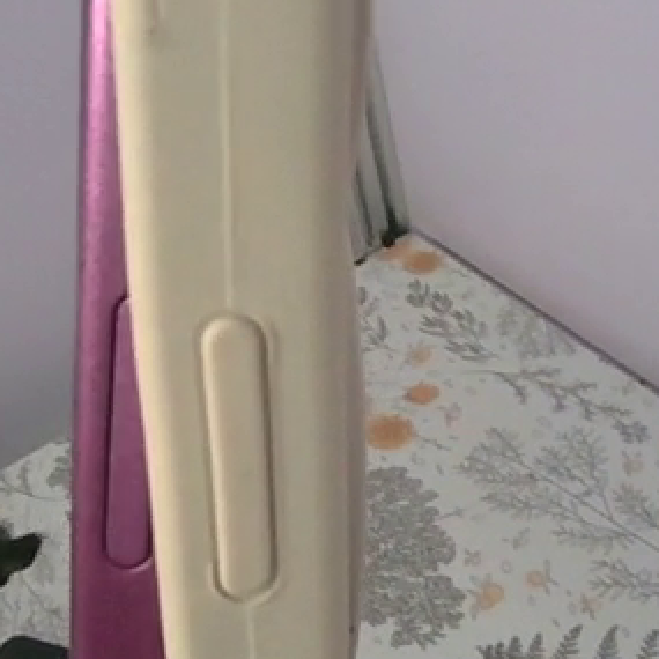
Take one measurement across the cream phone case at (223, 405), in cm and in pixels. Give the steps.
Physical span ≈ 1.3 cm
Endpoints: (142, 405), (359, 405)
Span in pixels = 359 - 142 = 217 px
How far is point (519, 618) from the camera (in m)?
0.52
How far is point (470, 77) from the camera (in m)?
0.63
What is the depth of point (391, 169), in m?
0.78
